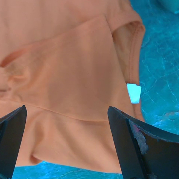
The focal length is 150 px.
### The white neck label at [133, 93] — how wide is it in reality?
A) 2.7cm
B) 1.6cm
B

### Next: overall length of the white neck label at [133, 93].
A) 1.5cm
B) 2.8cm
B

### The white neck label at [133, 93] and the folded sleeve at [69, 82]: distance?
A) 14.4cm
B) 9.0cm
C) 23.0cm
B

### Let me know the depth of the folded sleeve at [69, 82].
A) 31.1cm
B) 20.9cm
B

